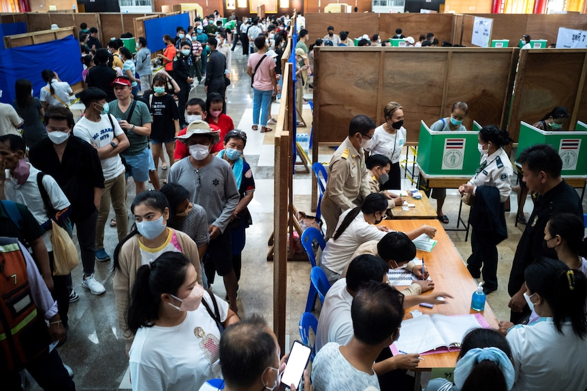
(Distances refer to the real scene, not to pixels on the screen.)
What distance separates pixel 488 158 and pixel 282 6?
29003 millimetres

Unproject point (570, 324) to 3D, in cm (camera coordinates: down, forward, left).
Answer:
(61, 210, -131)

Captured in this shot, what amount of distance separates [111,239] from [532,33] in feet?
46.9

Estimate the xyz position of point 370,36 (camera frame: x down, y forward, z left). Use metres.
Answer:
(-5.39, 15.05, -2.59)

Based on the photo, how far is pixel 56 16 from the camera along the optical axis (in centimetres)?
1606

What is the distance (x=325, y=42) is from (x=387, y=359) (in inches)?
418

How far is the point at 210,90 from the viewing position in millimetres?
8641

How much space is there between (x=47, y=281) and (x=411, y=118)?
16.6 feet

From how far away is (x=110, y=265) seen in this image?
4.67 m

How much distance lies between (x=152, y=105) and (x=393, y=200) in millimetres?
3402

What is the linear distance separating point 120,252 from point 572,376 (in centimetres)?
237

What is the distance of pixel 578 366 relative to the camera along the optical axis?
6.89 feet

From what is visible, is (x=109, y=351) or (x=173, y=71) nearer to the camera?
(x=109, y=351)

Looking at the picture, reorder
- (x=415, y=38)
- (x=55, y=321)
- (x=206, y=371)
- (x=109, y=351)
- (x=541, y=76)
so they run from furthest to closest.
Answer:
(x=415, y=38)
(x=541, y=76)
(x=109, y=351)
(x=55, y=321)
(x=206, y=371)

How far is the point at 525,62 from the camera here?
5895mm

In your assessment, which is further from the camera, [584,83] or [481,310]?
[584,83]

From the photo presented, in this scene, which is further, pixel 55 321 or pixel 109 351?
pixel 109 351

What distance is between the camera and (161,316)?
1.96 m

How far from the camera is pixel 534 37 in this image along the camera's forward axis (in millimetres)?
14133

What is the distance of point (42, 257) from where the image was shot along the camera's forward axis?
2770mm

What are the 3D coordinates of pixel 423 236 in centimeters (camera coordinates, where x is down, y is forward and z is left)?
(35, 380, -111)

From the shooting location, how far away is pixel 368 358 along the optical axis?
190cm

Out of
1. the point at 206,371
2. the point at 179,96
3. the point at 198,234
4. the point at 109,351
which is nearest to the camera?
the point at 206,371
